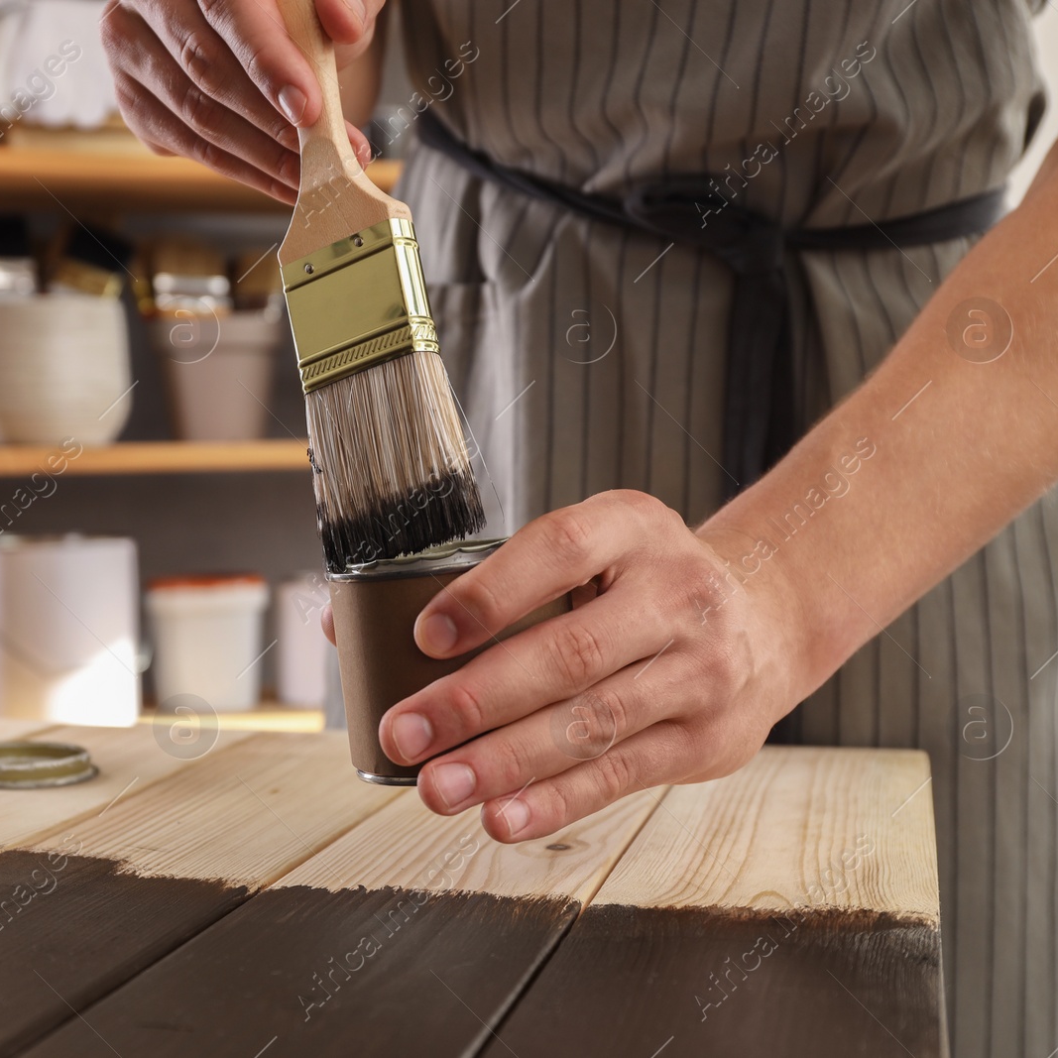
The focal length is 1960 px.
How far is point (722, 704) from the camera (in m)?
0.863
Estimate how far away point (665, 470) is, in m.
1.168
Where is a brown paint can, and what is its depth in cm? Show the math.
Position in the image: (392, 643)
Opposite edges: (353, 766), (445, 544)
Apparent size = sqrt((445 - 353)^2 + (766 - 544)^2) = 240 px
Real size: about 10.2 cm
Distance from the camera = focal length * real size / apparent size = 1960 * 10.2 / 240 = 83.3 cm
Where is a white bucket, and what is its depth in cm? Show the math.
Position in the image: (56, 630)
Opposite edges: (44, 538), (66, 722)
Apparent size = sqrt((66 - 44)^2 + (722 - 538)^2) = 185 px
Real size: about 17.8 cm
Distance from the camera = focal length * real size / apparent size = 1960 * 17.8 / 185 = 188.6 cm
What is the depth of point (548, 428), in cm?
117.9
